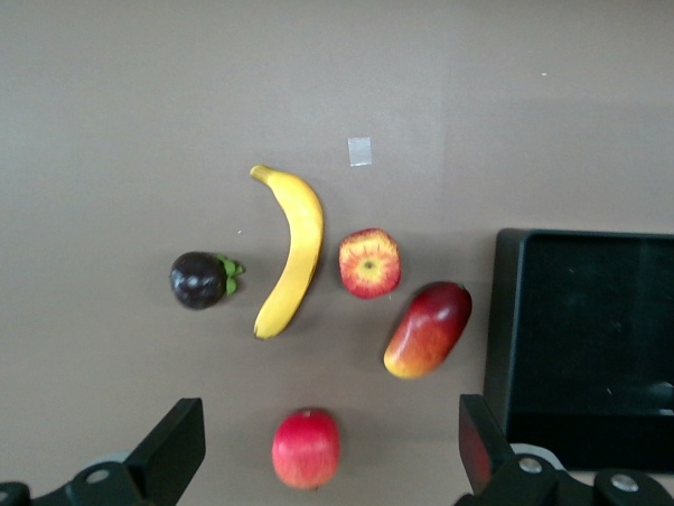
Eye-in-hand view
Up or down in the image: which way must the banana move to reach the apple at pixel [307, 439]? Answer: Down.
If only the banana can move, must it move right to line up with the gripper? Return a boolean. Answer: True
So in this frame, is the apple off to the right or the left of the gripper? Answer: Left.
